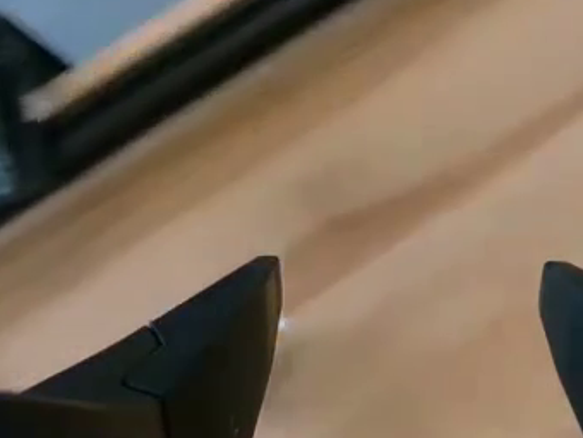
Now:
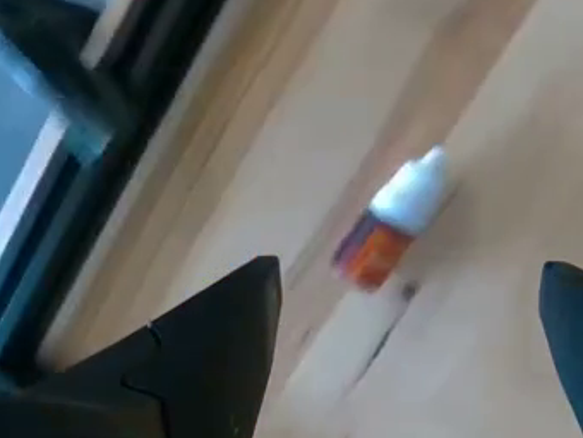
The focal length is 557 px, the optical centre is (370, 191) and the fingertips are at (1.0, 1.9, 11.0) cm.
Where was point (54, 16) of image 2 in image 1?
[20, 58]
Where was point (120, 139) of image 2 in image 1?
[15, 195]
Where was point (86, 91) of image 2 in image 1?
[9, 139]
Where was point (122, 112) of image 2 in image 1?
[36, 173]
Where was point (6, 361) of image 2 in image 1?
out of view
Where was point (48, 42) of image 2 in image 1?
out of view
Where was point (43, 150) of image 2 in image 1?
out of view
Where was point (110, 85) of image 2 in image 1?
[38, 144]
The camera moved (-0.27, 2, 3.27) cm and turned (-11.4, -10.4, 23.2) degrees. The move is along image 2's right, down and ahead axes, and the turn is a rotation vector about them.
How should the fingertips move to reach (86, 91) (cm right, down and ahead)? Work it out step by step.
In image 1: (9, 139)
Lens distortion: small
Corrected for the turn = (9, 139) rotated by (11.4, 10.4, -23.2) degrees = (120, 155)
Shift in y = 155 - 91 = 64 px
Pixels from centre = 155 - 191 = -36 px
Depth = (focal length * move down - pixels from centre * move ahead) / shift = (557 * 2 - (-36) * 3.27) / 64 = (1114 - (-117.72)) / 64 = 1231.72 / 64 = 19.2 cm
Right of the camera = (x - centre x) * depth / focal length = (86 - 370) * 19.2 / 557 = -9.8 cm
Down from the camera = (y - centre y) * depth / focal length = (91 - 191) * 19.2 / 557 = -3.4 cm
Offset = (right, down, depth) - fingertips = (-9.8, -3.4, 19.2) - (1.0, 1.9, 11.0) = (-10.8, -5.3, 8.2) cm
Would closing now pinch that exact spot? no
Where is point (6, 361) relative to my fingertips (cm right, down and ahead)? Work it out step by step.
In image 1: out of view, so can't triangulate
Depth ~ 22.3 cm
Right of the camera ~ -14.8 cm
Down from the camera ~ 6.9 cm
Offset = (right, down, depth) - fingertips = (-14.8, 6.9, 22.3) - (1.0, 1.9, 11.0) = (-15.8, 5.0, 11.3) cm
Would closing now pinch that exact spot? no
